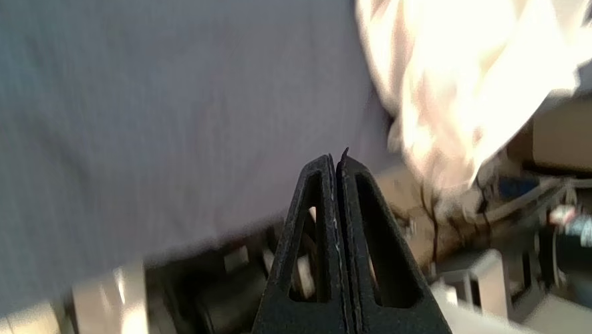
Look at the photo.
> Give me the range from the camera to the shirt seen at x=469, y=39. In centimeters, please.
28.5 centimeters
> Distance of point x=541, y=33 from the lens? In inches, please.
11.3 inches
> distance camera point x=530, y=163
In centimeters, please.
141.3 centimeters
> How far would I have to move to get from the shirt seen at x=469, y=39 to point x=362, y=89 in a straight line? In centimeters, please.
7.6 centimeters
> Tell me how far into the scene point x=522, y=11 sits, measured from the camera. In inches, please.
11.2 inches
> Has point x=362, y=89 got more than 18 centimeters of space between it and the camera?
yes
